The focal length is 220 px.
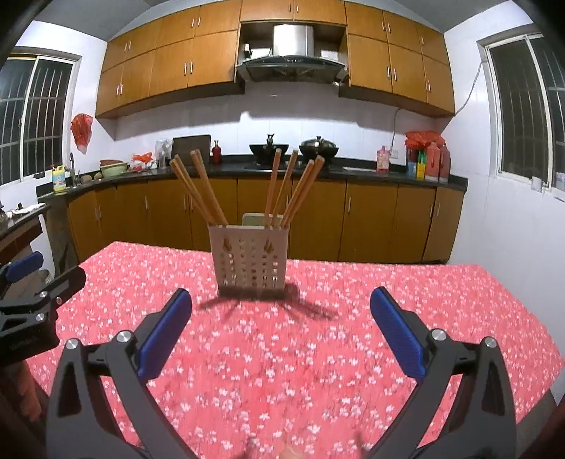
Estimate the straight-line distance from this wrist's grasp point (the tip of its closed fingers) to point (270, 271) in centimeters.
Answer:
24.2

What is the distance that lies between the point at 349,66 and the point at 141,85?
1826 mm

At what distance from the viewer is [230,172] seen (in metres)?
1.43

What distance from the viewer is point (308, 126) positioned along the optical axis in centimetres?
181.7

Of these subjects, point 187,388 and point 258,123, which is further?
point 258,123

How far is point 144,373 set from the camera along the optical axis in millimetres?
51

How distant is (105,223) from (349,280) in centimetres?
184.4

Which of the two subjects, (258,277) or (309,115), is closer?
(258,277)

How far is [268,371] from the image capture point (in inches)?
9.36

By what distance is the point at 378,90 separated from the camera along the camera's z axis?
136.7cm

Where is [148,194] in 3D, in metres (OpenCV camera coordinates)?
(-1.066, -0.287, 1.481)

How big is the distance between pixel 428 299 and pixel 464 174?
178.1 cm

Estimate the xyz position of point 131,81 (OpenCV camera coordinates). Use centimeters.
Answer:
(-142.9, -141.7, 131.3)

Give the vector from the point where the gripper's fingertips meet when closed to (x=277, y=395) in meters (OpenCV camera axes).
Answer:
(-0.006, 0.159, 0.073)

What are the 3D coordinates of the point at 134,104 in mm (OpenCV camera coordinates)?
(-1416, -1208, 1455)

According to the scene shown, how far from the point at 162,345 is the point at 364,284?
1.430 ft

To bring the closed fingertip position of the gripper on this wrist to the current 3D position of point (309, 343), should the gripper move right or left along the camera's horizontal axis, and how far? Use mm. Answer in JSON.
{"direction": "right", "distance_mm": 39}

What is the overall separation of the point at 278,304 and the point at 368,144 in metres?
1.94

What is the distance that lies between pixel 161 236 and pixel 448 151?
2715 mm

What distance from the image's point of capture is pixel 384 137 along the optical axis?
181.0 cm

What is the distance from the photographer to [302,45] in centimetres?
129.8

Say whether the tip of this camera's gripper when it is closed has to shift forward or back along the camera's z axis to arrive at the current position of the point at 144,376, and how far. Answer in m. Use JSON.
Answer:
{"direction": "back", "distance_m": 0.079}

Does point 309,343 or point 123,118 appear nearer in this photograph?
point 309,343

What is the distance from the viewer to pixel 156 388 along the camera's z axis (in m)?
0.18

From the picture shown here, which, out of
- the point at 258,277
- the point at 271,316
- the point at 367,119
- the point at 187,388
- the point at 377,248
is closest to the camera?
the point at 187,388

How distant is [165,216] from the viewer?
154.1 centimetres

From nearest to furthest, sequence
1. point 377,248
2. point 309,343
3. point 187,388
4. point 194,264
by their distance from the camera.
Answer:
point 187,388 → point 309,343 → point 194,264 → point 377,248
